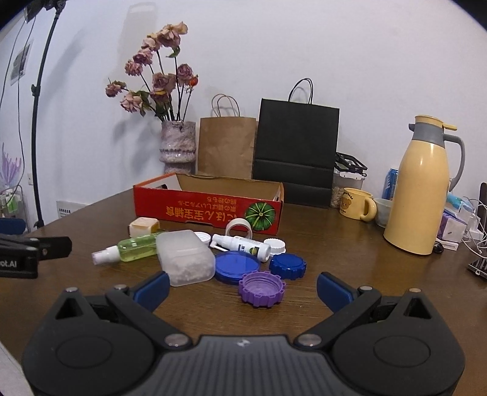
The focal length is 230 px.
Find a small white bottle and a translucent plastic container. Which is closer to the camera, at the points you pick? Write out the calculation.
Small white bottle: pixel (239, 244), depth ≈ 34.7 cm
Translucent plastic container: pixel (188, 261), depth ≈ 26.5 cm
Comparison: 26.5 < 34.7
Answer: translucent plastic container
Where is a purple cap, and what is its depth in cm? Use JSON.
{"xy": [261, 289], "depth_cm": 25.0}
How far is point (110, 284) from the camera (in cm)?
24.6
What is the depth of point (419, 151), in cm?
36.4
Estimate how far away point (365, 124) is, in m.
0.692
